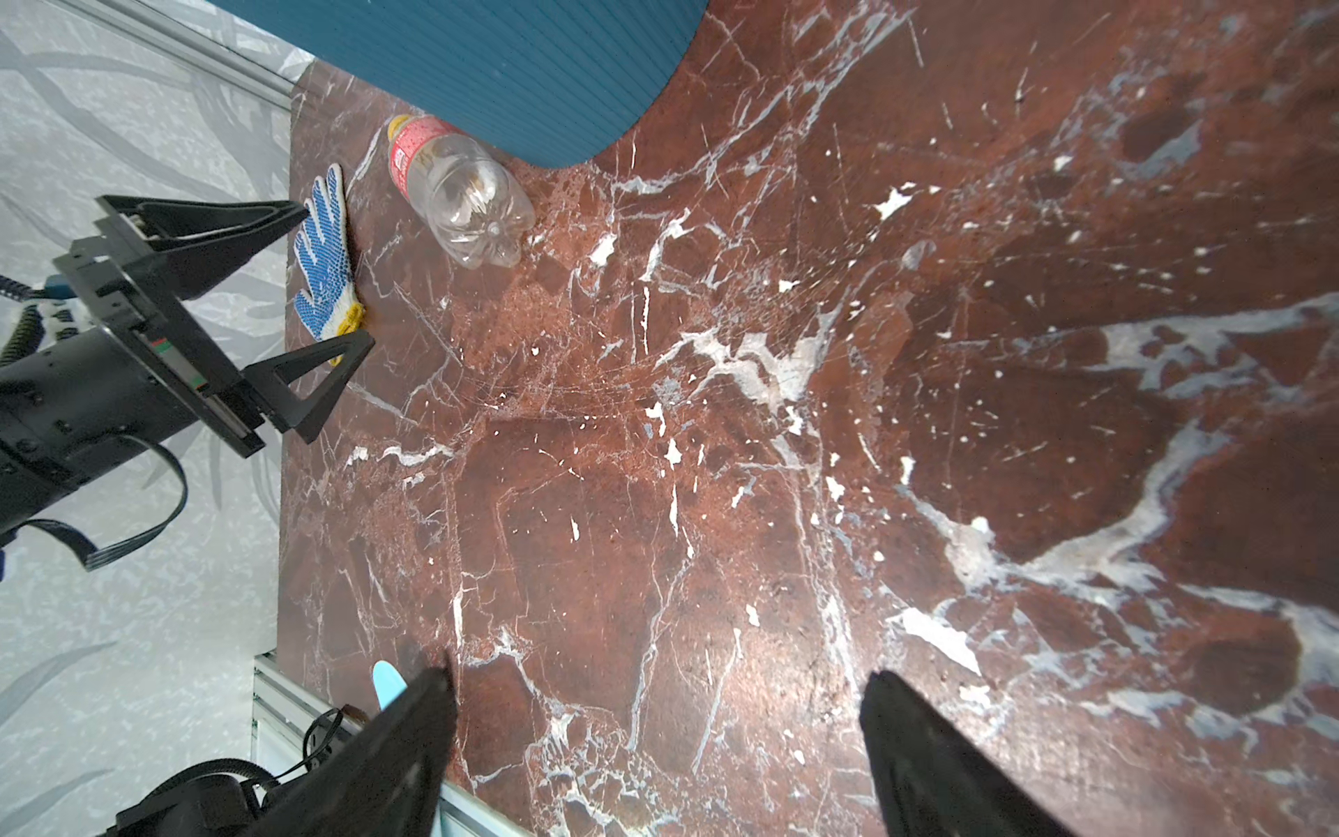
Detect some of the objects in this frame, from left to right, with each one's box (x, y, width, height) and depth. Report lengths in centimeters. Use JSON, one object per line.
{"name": "light blue plastic object", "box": [216, 0, 490, 167], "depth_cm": 23.2}
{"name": "light blue plastic object", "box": [372, 661, 35, 49], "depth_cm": 36.9}
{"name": "clear plastic bottle", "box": [388, 116, 147, 153], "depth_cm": 28.2}

